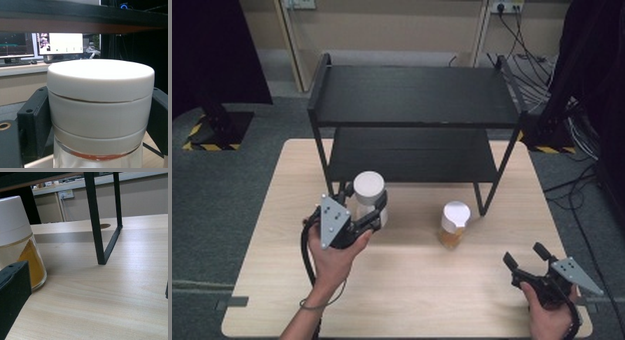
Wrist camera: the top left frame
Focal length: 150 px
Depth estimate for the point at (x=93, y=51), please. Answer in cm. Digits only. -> 195.6
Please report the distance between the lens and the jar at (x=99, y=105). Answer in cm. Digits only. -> 6.3
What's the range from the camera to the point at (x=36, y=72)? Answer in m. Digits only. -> 1.324
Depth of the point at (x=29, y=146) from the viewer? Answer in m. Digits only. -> 0.074
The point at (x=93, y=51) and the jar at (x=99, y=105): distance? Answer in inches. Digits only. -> 76.5
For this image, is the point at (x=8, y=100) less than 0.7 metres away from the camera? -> Nope.
